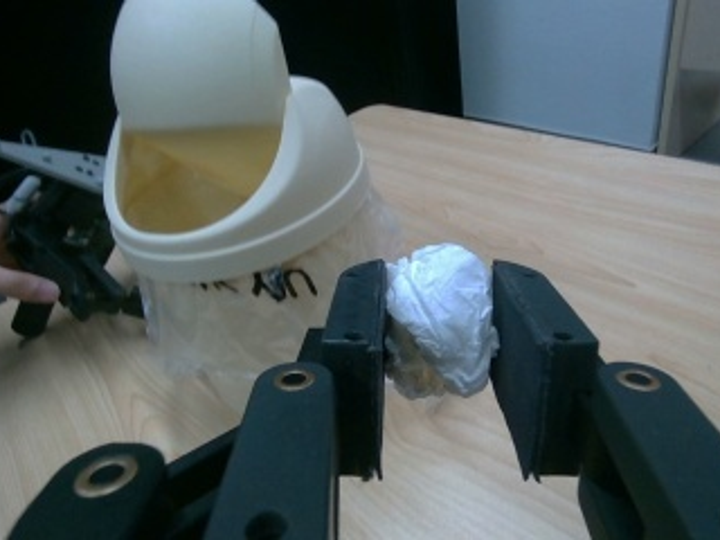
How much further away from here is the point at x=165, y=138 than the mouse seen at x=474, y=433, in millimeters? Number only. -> Can't see any mouse
Does the point at x=649, y=291 appear closer to the camera than the crumpled white paper wad in this picture? -> No
Along the viewing direction, how far away is the point at x=91, y=201, in millimeters? Number only. -> 378
